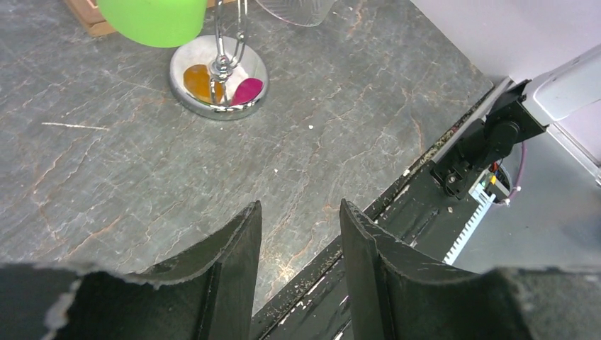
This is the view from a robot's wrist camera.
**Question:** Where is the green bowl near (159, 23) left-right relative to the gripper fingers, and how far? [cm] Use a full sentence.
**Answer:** Lining my fingers up with the green bowl near (159, 23) takes a sideways move of 10.9cm left.

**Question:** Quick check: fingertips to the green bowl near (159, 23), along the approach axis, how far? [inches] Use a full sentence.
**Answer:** Projected onto the approach axis, the distance from the fingertips to the green bowl near (159, 23) comes to 6.1in.

